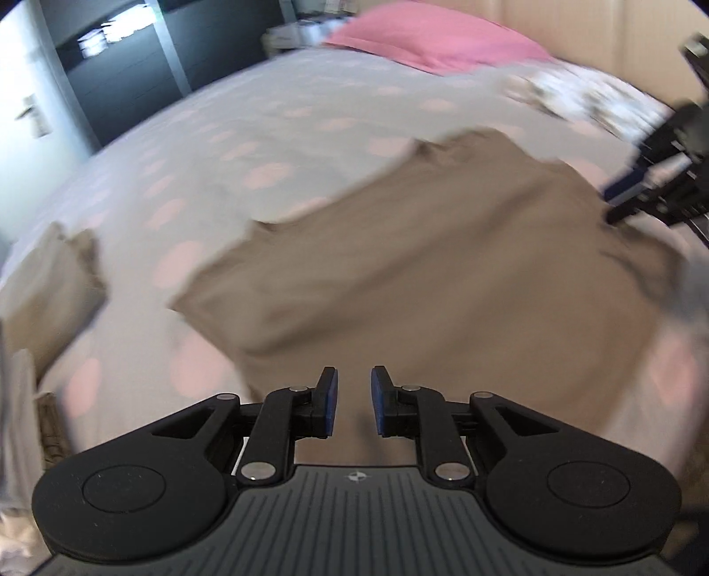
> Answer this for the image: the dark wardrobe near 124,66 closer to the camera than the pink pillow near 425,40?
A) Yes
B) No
B) No
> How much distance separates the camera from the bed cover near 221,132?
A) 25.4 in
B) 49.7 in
A) 25.4 in
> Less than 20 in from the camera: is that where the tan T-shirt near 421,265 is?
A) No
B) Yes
B) Yes
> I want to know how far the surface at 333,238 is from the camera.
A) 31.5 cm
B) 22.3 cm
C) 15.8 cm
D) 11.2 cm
A) 31.5 cm
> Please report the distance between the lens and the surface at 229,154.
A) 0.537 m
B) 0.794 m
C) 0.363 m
A) 0.537 m
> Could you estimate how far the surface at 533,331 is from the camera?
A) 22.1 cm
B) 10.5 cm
A) 22.1 cm
